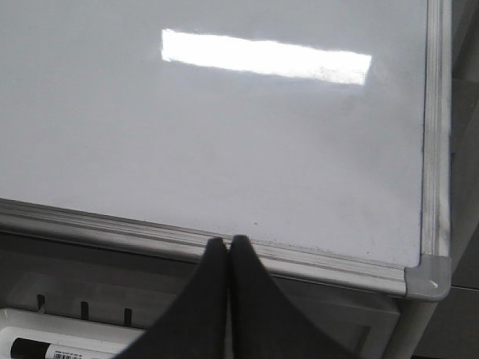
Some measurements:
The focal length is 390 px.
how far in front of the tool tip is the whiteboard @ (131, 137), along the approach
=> around 17.7cm
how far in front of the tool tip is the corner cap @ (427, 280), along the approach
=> around 11.8cm
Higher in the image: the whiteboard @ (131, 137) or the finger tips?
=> the whiteboard @ (131, 137)
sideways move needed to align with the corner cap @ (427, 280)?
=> 13.5cm right
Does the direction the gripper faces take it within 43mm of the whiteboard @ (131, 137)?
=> no
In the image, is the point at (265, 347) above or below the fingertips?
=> below
